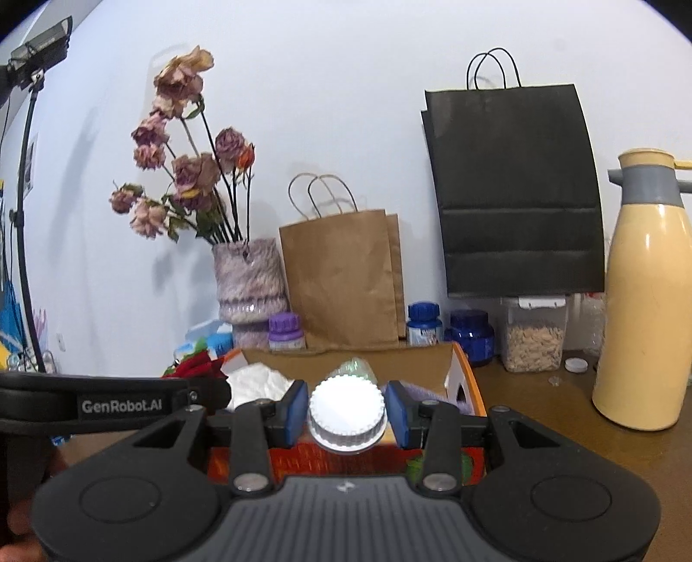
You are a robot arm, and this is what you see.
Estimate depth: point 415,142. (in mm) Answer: The camera is 511 mm from point 415,142.
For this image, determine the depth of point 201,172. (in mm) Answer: It's 429 mm away.
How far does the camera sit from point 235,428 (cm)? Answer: I'd say 7.7 cm.
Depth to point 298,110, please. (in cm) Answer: About 55.3 cm.
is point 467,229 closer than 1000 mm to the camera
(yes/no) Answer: yes
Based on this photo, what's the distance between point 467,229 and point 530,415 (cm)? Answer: I get 26.4 cm.
